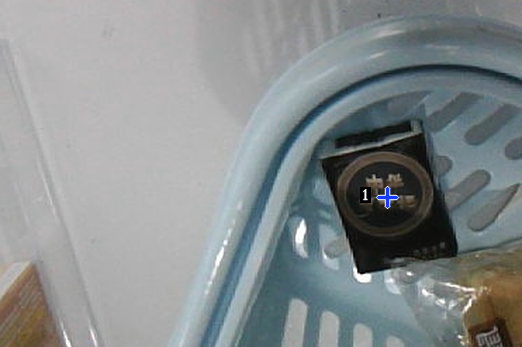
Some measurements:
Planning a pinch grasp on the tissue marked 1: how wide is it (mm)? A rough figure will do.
Maybe 54mm.
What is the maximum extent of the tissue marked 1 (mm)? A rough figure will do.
It's 75mm long.
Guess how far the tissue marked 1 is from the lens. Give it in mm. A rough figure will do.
The tissue marked 1 sits about 362mm away.
